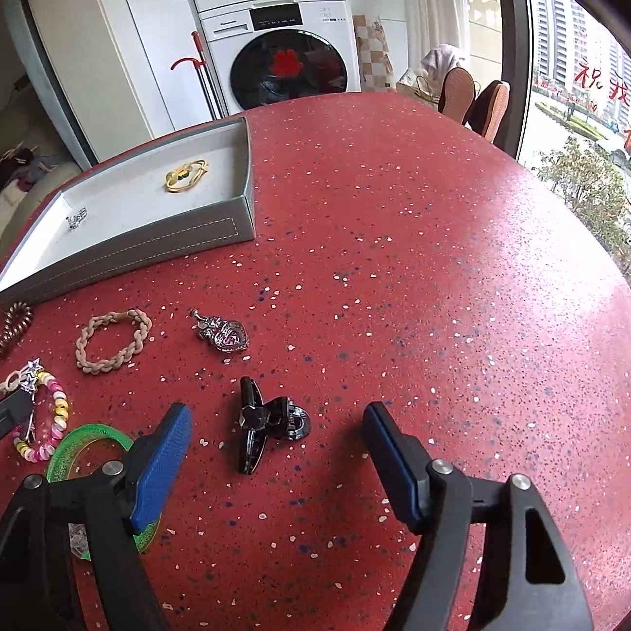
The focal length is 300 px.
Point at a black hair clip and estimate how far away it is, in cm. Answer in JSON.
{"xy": [279, 419], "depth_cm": 12.1}
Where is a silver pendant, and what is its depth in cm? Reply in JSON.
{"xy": [228, 336], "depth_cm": 15.5}
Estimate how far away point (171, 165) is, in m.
0.317
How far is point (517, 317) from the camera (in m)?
0.132
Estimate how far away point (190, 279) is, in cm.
19.3
